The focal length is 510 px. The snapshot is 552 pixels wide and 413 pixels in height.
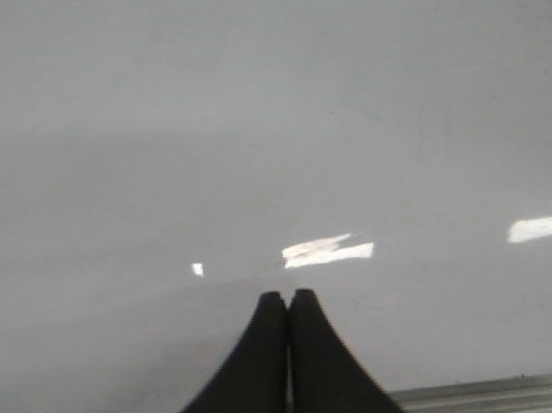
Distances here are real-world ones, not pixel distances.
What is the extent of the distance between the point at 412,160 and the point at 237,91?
0.06m

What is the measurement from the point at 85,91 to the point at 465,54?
123 mm

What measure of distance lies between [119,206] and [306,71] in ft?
0.24

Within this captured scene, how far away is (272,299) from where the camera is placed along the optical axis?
0.11 m

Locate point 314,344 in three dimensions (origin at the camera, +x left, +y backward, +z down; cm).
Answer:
(-0.7, -8.9, 2.4)

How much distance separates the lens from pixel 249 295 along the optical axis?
0.17m

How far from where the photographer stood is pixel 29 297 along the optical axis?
16.2 centimetres

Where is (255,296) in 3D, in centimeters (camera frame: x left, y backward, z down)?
(0.7, -16.6, 2.9)

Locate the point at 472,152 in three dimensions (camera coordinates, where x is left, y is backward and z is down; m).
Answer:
(-0.064, -0.166, -0.018)

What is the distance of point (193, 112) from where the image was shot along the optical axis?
0.16 m

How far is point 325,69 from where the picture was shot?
0.540 ft

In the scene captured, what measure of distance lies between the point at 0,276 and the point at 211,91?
0.284 feet

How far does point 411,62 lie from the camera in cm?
16.6

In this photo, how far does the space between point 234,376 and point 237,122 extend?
99 mm

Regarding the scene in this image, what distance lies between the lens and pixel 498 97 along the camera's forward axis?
166 millimetres

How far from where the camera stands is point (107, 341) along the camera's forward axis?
0.528ft

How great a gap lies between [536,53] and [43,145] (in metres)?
0.16

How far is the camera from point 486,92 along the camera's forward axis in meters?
0.17
